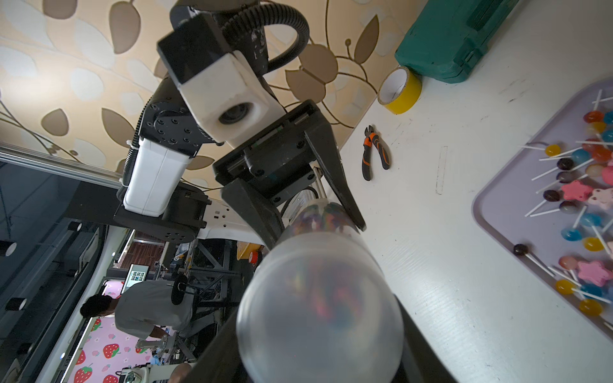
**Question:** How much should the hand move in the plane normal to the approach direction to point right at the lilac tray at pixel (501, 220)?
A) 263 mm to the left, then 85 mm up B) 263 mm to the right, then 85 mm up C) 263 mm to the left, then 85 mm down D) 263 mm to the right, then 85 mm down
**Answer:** D) 263 mm to the right, then 85 mm down

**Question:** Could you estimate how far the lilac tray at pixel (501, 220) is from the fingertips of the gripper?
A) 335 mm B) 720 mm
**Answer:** A) 335 mm

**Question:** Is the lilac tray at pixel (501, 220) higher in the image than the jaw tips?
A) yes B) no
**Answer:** A) yes

